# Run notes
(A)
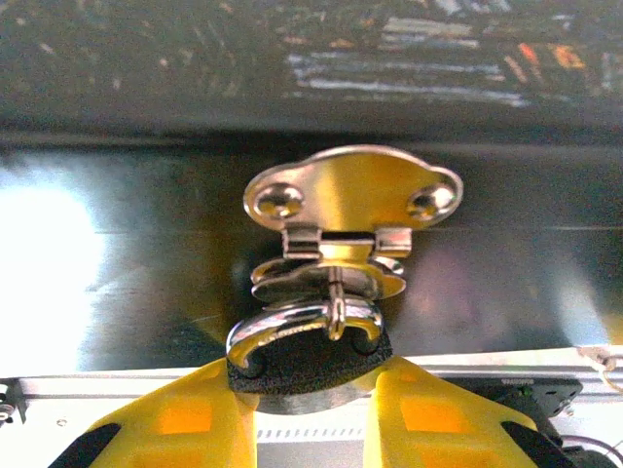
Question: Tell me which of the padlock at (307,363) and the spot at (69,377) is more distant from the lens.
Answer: The spot at (69,377) is farther.

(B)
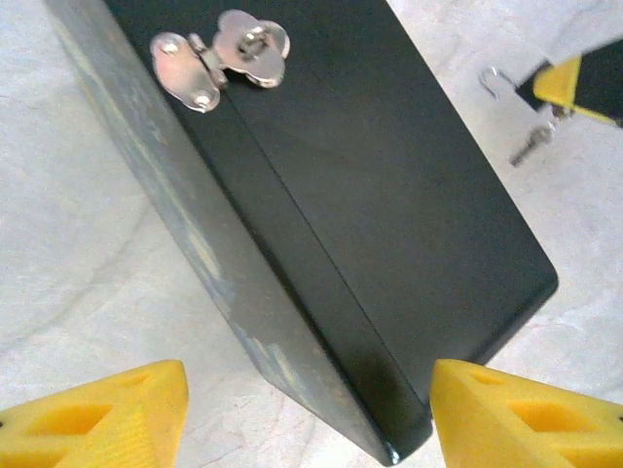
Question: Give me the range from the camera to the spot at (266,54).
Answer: 4.2 inches from the camera.

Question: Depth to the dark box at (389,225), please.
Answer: Somewhere near 4.3 inches.

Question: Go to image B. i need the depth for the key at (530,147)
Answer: About 14.8 inches.

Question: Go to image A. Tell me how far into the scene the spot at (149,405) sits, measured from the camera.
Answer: 2.7 inches from the camera.

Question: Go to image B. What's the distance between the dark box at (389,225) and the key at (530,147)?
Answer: Around 13.4 inches, point to point.

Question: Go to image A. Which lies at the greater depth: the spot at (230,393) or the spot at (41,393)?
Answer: the spot at (41,393)

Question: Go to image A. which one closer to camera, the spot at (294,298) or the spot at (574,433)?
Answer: The spot at (294,298) is nearer the lens.

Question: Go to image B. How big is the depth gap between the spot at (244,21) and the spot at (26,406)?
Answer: Looks like 1.5 inches.

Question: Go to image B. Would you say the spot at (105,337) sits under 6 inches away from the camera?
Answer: no

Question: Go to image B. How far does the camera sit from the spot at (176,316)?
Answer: Looks like 10.0 inches.

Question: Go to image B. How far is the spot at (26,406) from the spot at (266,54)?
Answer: About 3.9 inches apart.

